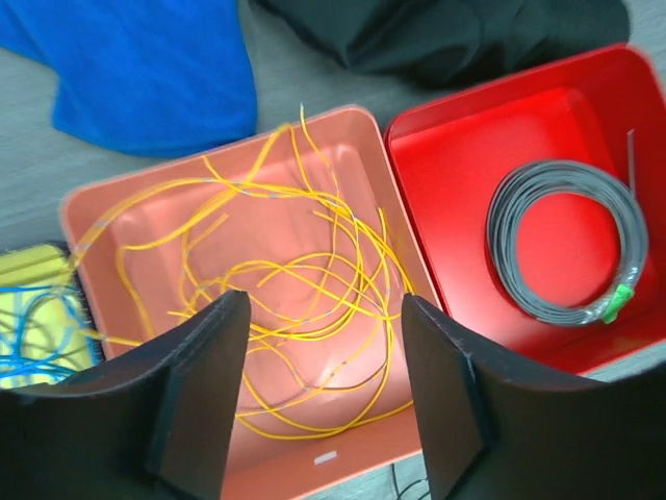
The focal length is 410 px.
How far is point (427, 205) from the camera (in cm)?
29.5
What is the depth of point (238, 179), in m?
0.284
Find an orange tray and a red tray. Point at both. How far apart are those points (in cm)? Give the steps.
Orange tray: at (276, 229), depth ≈ 28.6 cm
Red tray: at (572, 108), depth ≈ 30.9 cm
Difference across the image ≈ 24.2 cm
Depth difference = 30.9 - 28.6 = 2.3 cm
Distance = √(difference across the image² + depth difference²) = √(24.2² + 2.3²) = 24.3 cm
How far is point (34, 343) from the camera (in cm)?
26.5
